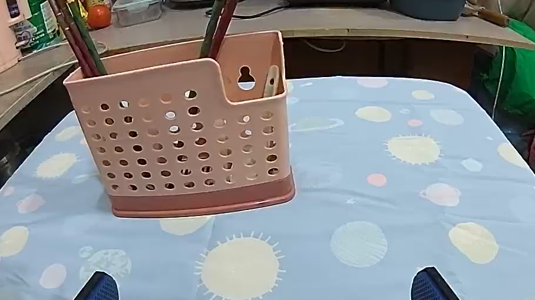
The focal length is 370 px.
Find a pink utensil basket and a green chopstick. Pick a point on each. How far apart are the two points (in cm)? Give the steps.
Pink utensil basket: pixel (180, 138), depth ~ 29.6 cm
Green chopstick: pixel (212, 29), depth ~ 29.7 cm
Gap in the image plane ~ 9.9 cm
Depth gap = 29.7 - 29.6 = 0.1 cm
Straight-line distance = sqrt(gap in the image plane**2 + depth gap**2) = sqrt(9.9**2 + 0.1**2) = 9.9 cm
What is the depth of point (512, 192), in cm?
31.8
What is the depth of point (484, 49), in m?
0.847
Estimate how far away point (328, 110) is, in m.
0.478
